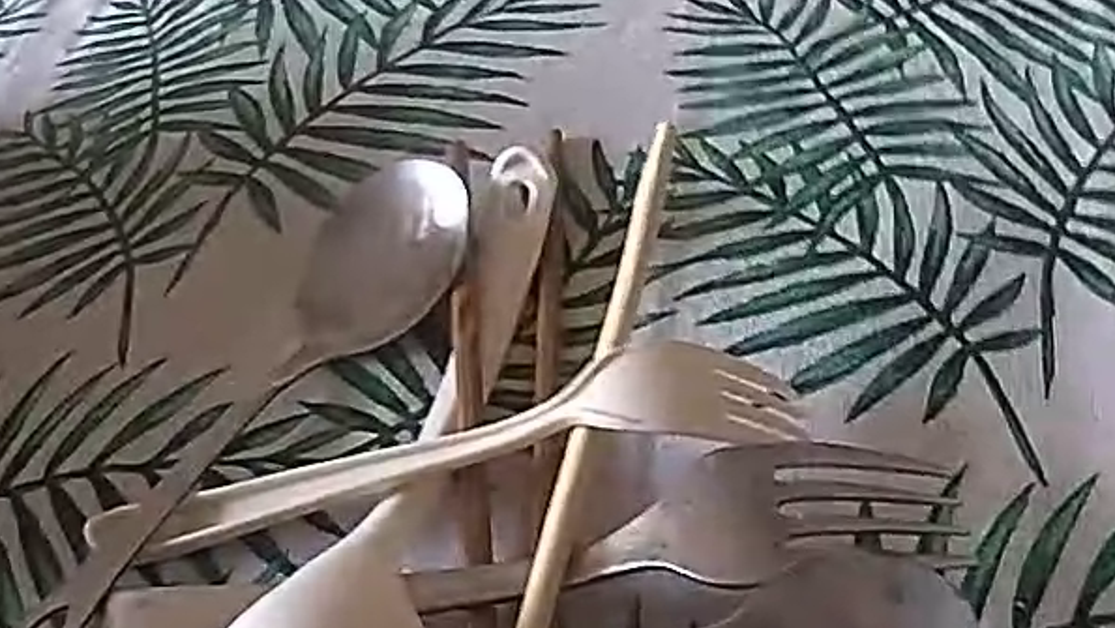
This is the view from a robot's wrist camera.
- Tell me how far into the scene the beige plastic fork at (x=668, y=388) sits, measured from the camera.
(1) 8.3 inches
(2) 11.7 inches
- 1
